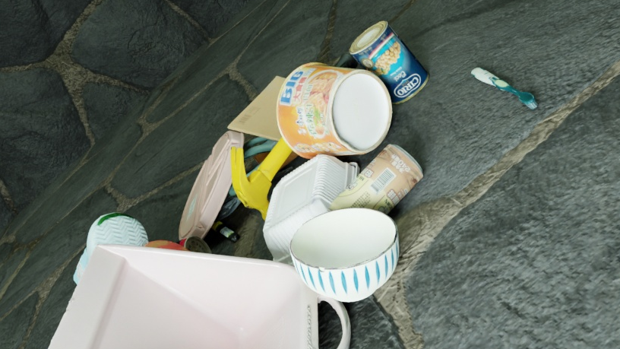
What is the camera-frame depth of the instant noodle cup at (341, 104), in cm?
103.4
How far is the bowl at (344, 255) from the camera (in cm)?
74.8
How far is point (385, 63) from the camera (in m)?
1.041
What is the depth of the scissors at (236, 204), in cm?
121.2
